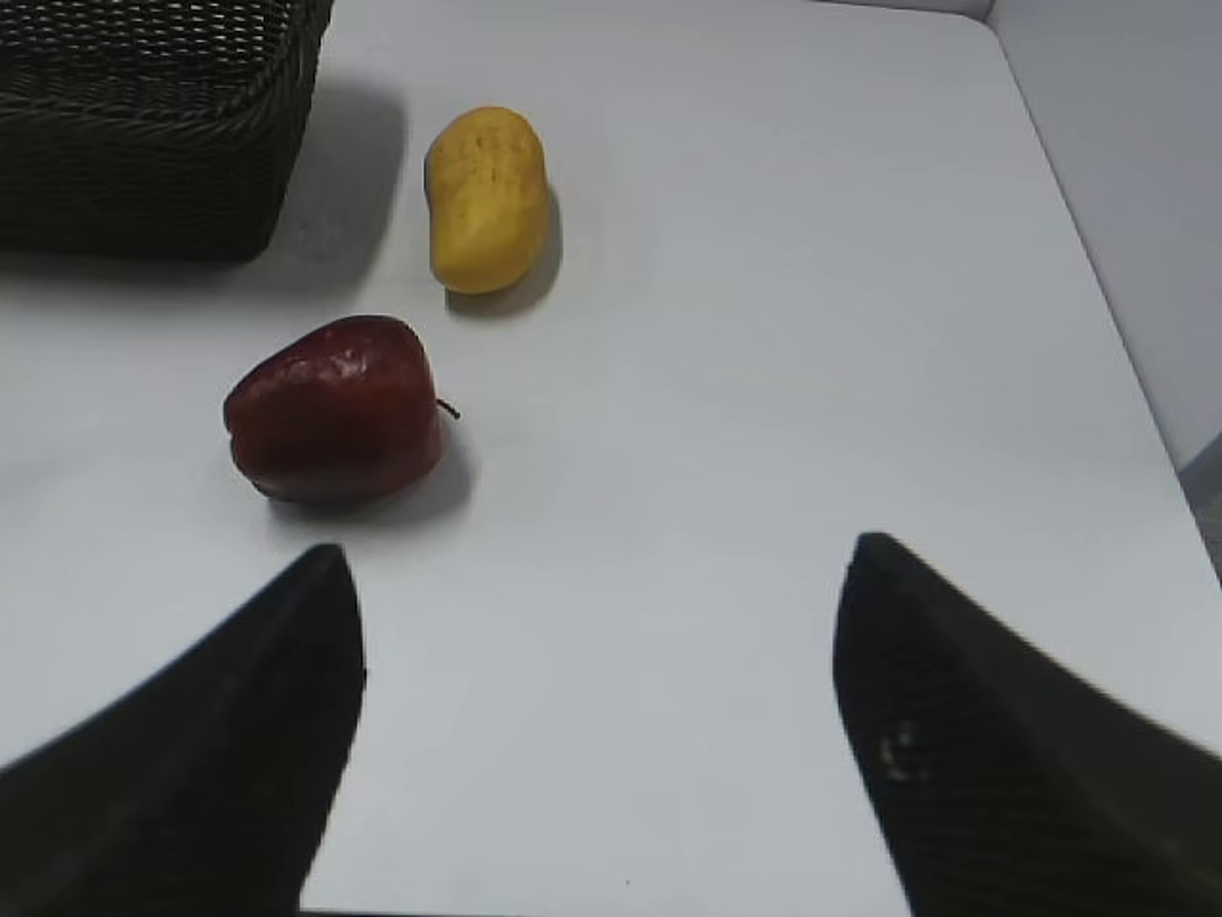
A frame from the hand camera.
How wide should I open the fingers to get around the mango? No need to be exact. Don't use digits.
six centimetres
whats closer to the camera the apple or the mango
the apple
